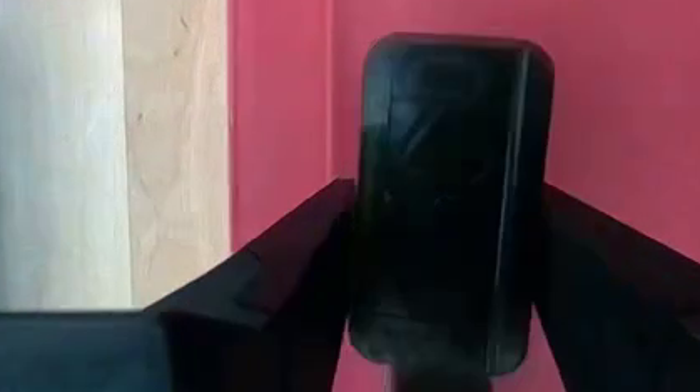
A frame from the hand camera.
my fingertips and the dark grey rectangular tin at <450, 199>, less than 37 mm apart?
yes
